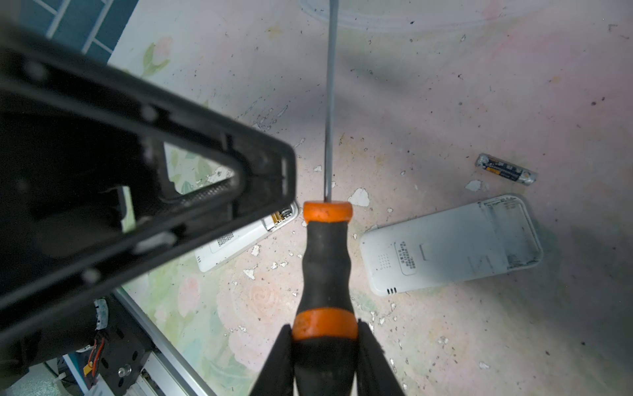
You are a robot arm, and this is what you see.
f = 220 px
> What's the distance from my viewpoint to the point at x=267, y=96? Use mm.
274 millimeters
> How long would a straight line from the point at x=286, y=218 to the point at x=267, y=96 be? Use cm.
14.7 centimeters
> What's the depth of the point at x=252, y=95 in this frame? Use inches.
11.0 inches
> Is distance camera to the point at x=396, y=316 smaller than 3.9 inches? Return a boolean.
false
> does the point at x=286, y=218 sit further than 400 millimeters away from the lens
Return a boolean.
false
